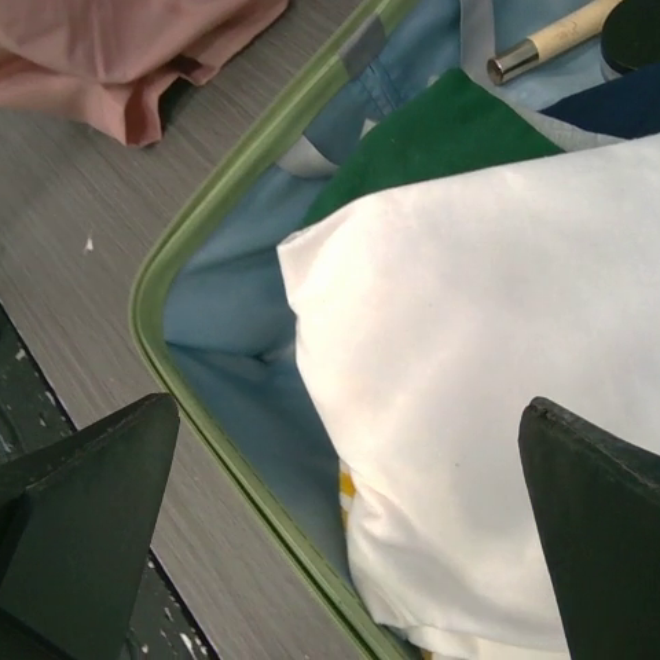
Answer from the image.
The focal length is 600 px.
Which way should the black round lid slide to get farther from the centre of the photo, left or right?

Right

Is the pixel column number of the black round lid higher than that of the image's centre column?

Yes

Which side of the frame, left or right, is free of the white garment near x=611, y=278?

Left

